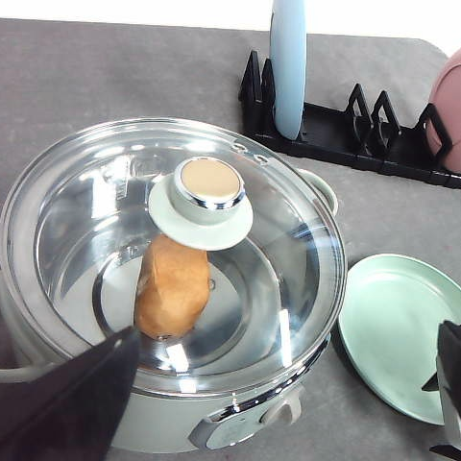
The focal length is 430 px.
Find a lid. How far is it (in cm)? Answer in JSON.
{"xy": [77, 226], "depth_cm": 35.4}
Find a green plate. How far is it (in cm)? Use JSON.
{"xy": [400, 298], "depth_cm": 54.4}
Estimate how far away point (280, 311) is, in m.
0.422
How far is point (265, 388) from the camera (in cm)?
28.1
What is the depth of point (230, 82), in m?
0.715
